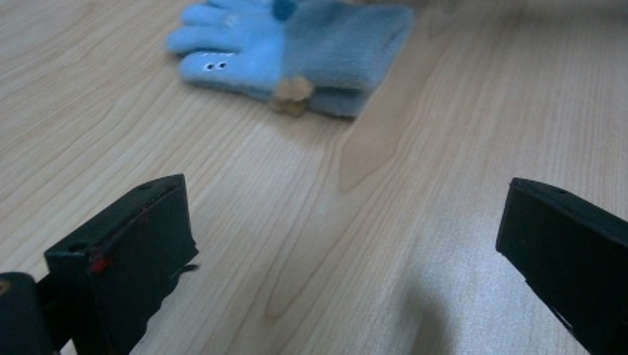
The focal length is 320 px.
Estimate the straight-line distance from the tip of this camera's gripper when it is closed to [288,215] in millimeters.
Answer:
30

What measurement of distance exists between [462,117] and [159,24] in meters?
0.198

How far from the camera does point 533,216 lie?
0.077 meters

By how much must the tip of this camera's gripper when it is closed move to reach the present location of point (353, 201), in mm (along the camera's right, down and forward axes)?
(7, 3, 24)

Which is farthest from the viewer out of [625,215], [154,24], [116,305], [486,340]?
[154,24]

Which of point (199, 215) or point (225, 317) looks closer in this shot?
point (225, 317)

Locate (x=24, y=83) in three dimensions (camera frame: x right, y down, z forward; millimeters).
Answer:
(-163, -53, 180)

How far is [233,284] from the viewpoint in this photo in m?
0.118

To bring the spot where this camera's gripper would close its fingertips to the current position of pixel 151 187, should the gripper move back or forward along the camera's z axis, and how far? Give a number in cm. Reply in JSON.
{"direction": "back", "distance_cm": 3.5}

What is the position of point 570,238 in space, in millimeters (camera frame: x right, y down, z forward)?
(55, 13, 68)

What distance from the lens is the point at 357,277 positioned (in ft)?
0.394

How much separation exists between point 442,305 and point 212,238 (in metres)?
0.090

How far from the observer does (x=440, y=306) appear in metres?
0.114

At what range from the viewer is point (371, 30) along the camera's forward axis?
0.146 meters

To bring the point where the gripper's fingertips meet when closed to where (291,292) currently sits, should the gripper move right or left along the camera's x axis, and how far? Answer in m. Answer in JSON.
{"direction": "left", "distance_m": 0.018}

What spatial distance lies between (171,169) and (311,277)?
8.1cm

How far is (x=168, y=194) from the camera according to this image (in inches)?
3.01

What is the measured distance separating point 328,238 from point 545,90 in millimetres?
150

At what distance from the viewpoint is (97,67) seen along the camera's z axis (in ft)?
0.616

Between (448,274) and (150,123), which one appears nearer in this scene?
(448,274)

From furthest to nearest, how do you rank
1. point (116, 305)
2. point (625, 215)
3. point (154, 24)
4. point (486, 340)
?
point (154, 24) > point (625, 215) > point (486, 340) > point (116, 305)

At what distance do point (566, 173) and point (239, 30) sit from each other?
0.572 ft

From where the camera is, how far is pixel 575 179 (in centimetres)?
14.4

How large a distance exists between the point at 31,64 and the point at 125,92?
0.068m

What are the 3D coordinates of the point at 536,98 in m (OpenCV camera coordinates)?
(0.121, -0.043, 0.173)

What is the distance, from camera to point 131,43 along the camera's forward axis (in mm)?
200
